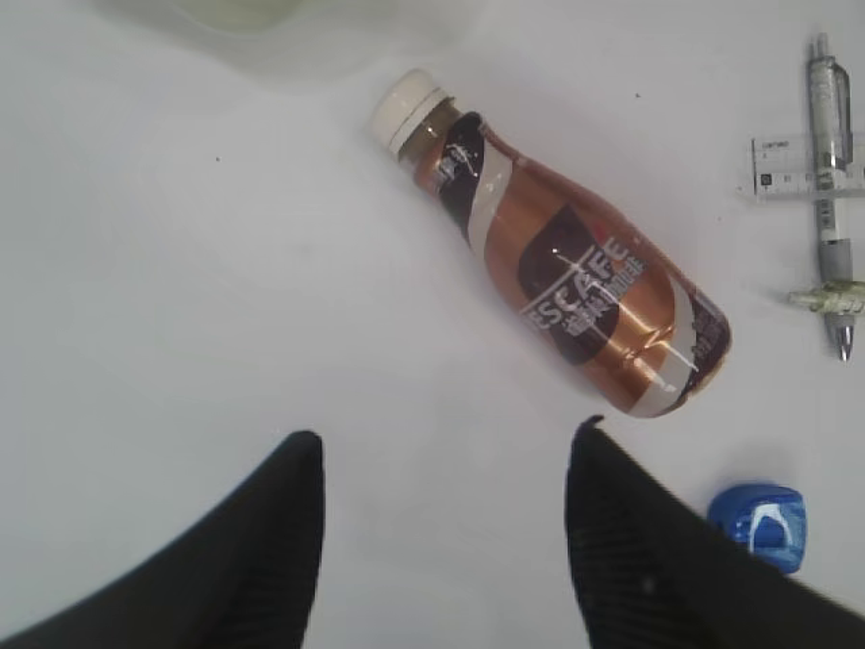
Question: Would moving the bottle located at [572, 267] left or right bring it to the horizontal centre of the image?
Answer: left

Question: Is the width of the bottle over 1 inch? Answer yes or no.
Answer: Yes.

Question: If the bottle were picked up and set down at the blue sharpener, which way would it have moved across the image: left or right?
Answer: right

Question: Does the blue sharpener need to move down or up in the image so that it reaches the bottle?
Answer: up

